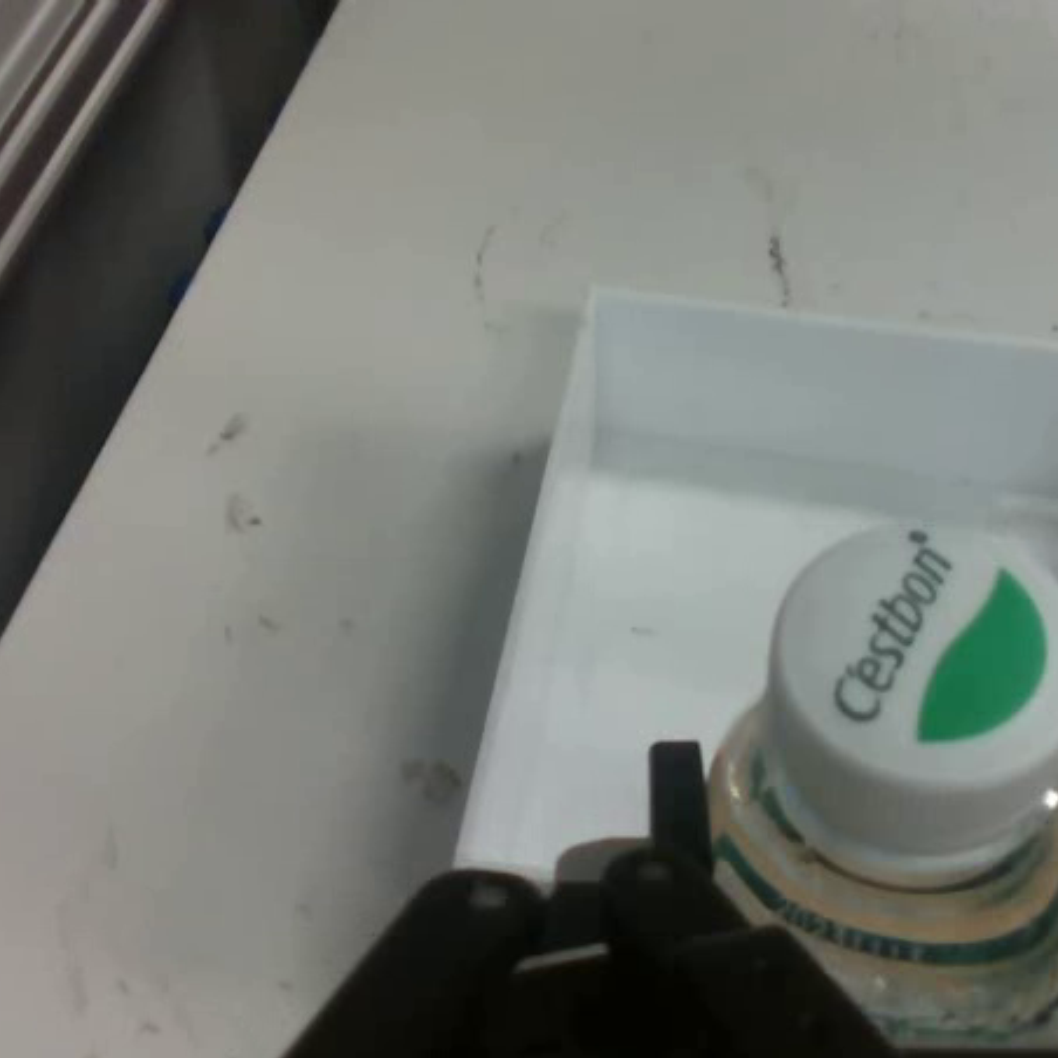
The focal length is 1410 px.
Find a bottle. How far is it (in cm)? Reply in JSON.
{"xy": [895, 808], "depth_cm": 14.1}
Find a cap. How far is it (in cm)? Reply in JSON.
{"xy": [930, 677], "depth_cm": 14.5}
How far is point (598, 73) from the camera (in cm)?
61.6
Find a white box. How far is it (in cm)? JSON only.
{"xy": [733, 438], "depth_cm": 51.0}
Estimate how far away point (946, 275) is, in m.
0.560
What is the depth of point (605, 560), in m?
0.491
